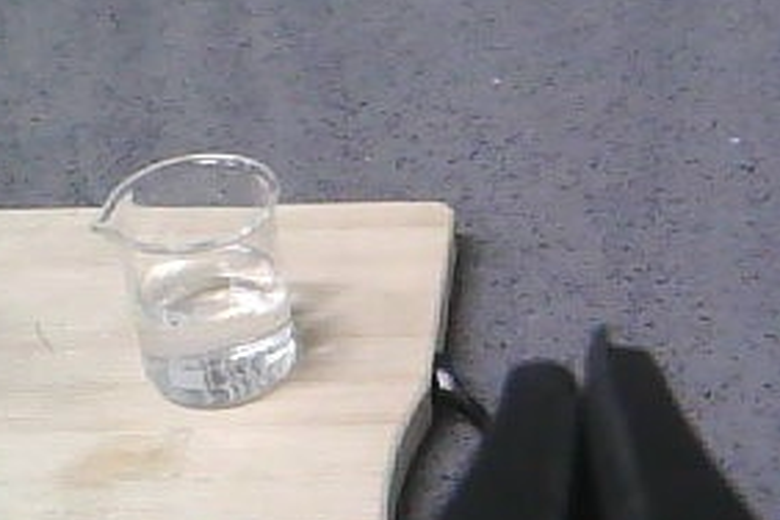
Q: Depth of the cup located at (x=186, y=225) from the viewer?
A: I'd say 410 mm.
Q: What would you say the width of the cup located at (x=186, y=225) is?
A: Something like 43 mm.
Q: What's the biggest dimension of the cup located at (x=186, y=225)?
A: That's around 75 mm.
